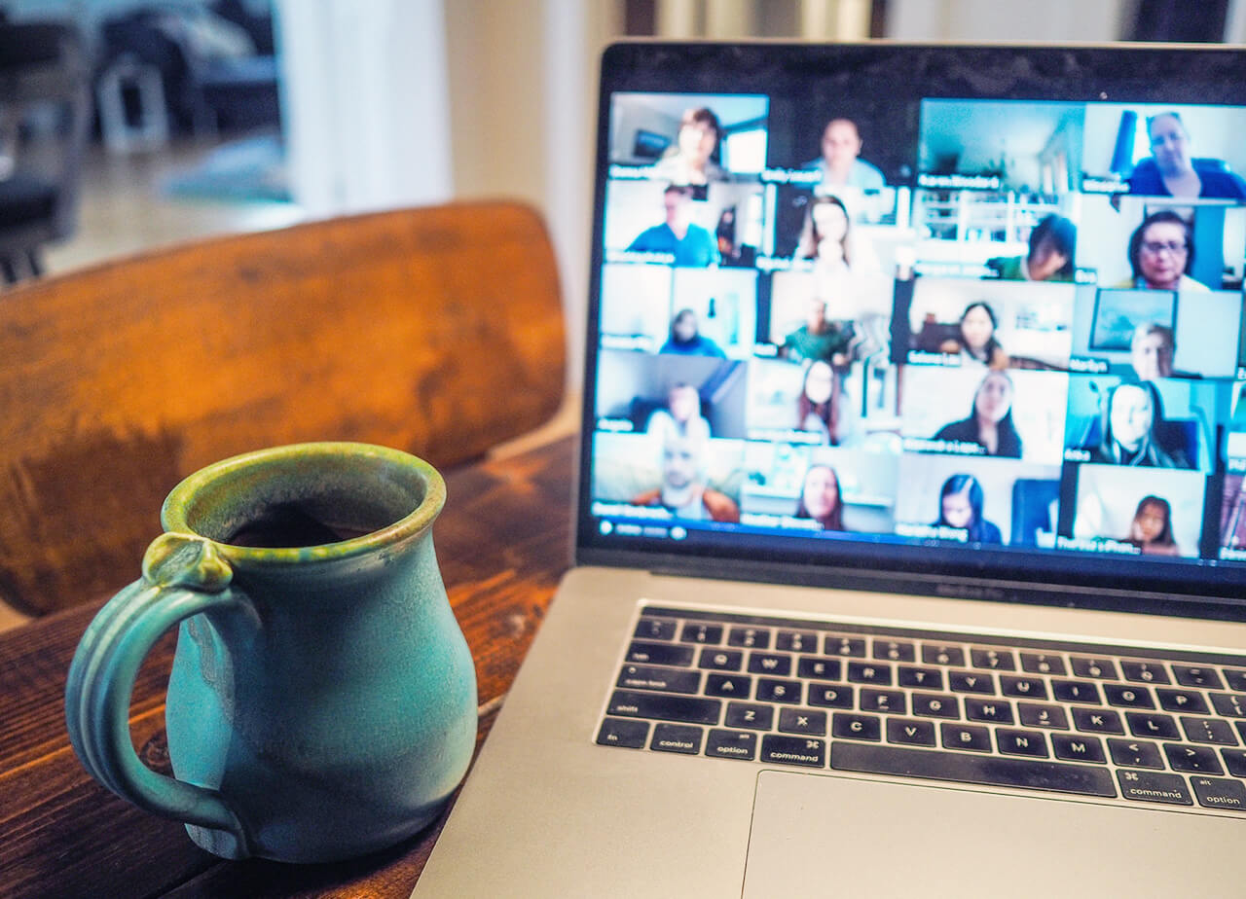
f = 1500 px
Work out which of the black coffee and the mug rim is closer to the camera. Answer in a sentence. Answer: It's the mug rim.
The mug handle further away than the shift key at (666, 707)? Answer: No.
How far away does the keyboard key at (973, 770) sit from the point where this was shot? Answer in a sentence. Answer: That's 18.7 inches.
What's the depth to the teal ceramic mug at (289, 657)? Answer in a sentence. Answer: It's roughly 16.6 inches from the lens.
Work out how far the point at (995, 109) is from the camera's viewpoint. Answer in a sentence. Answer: It's roughly 22.0 inches from the lens.
